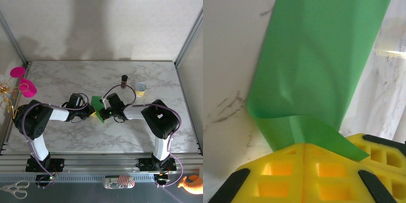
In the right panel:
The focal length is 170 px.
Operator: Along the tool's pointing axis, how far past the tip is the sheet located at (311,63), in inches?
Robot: Around 0.7 inches forward.
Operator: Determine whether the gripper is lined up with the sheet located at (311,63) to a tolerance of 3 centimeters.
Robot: Nope.
